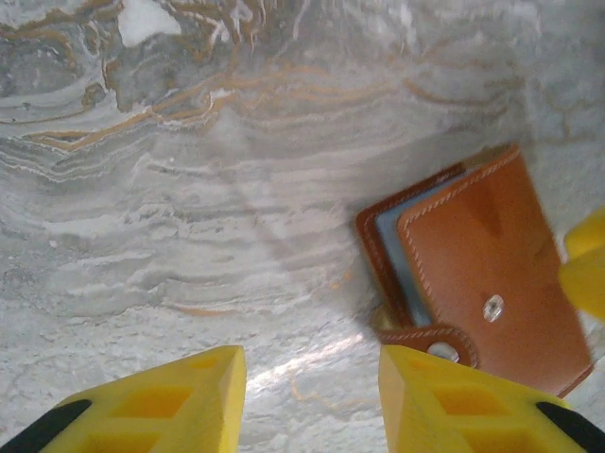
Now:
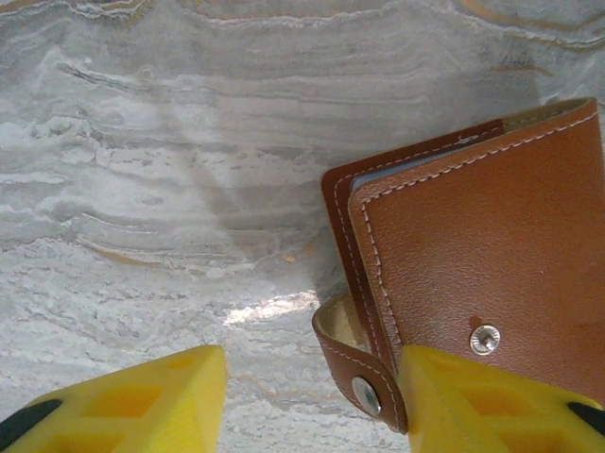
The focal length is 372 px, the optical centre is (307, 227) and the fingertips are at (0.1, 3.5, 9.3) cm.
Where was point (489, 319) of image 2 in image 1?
[491, 295]
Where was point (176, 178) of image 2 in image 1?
[243, 238]
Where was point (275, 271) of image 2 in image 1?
[325, 298]
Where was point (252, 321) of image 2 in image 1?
[312, 344]
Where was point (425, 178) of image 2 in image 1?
[436, 204]
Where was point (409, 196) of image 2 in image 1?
[430, 218]
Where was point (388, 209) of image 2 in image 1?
[420, 225]
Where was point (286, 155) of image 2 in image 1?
[323, 207]
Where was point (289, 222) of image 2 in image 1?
[332, 257]
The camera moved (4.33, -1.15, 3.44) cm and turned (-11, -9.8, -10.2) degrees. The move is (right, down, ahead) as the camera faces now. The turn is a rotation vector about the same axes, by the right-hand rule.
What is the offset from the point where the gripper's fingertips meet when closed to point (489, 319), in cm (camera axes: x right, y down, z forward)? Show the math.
Same point in image 1: (491, 295)
Lens distortion: small
Without the rotation = (491, 295) rotated by (11, 9.8, 10.2) degrees = (561, 266)
Disparity in x = 561 - 489 = 72 px
Pixels from centre = 561 - 307 = 254 px
Depth = (focal length · move right - pixels from centre · move ahead) / disparity = (372 · 4.33 - 254 · 3.44) / 72 = (1610.76 - 873.76) / 72 = 737 / 72 = 10.2 cm
Right of the camera = (x - centre x) · depth / focal length = (489 - 307) · 10.2 / 372 = 5.0 cm
Down from the camera = (y - centre y) · depth / focal length = (319 - 227) · 10.2 / 372 = 2.5 cm
Offset = (right, down, depth) - fingertips = (5.0, 2.5, 10.2) - (0.1, 3.5, 9.3) = (4.9, -1.0, 0.9) cm
Between the fingers? maybe
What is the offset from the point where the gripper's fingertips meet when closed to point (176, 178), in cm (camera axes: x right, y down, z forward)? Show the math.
Same point in image 1: (243, 238)
Lens distortion: small
Without the rotation = (243, 238) rotated by (11, 9.8, 10.2) degrees = (312, 161)
Disparity in x = 312 - 176 = 136 px
Pixels from centre = 312 - 307 = 5 px
Depth = (focal length · move right - pixels from centre · move ahead) / disparity = (372 · 4.33 - 5 · 3.44) / 136 = (1610.76 - 17.2) / 136 = 1593.56 / 136 = 11.7 cm
Right of the camera = (x - centre x) · depth / focal length = (176 - 307) · 11.7 / 372 = -4.1 cm
Down from the camera = (y - centre y) · depth / focal length = (178 - 227) · 11.7 / 372 = -1.5 cm
Offset = (right, down, depth) - fingertips = (-4.1, -1.5, 11.7) - (0.1, 3.5, 9.3) = (-4.2, -5.0, 2.4) cm
Between the fingers? no
